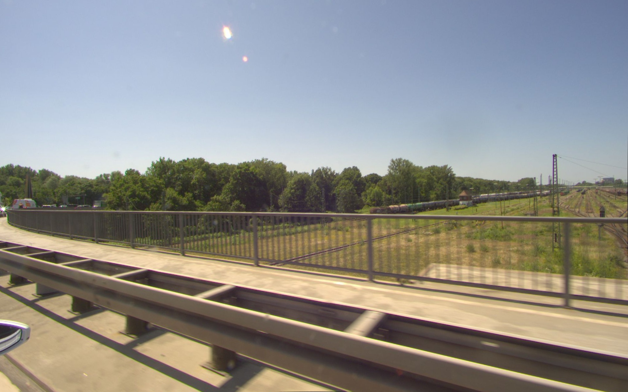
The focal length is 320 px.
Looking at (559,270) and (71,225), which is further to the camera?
(559,270)

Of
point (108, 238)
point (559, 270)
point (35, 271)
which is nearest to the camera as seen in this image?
point (35, 271)

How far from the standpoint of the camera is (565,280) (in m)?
32.0

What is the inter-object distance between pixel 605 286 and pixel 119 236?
131ft

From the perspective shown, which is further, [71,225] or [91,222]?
[71,225]

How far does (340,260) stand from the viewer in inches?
1814

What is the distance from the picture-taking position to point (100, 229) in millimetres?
9985

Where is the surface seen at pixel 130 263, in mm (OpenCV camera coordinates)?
(-3867, 1240, 6739)

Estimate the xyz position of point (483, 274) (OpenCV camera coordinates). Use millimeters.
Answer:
(20120, 8242, 38144)

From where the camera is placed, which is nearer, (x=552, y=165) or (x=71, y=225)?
(x=71, y=225)

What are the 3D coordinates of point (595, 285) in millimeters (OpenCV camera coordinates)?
(25620, 7310, 29304)

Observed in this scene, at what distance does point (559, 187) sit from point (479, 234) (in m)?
19.0

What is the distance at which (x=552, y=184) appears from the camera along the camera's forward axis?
151ft

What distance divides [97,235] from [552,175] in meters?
54.7

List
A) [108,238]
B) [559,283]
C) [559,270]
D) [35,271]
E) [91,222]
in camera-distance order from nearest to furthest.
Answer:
[35,271] < [108,238] < [91,222] < [559,283] < [559,270]

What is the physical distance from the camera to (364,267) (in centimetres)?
4234

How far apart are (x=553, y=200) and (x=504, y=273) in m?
20.0

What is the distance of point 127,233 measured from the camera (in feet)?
29.4

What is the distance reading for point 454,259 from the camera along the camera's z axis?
1788 inches

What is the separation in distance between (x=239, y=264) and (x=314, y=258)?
11114mm

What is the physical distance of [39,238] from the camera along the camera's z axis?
475 inches

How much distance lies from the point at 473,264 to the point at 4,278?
149 feet

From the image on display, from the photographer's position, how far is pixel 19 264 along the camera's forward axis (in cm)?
464
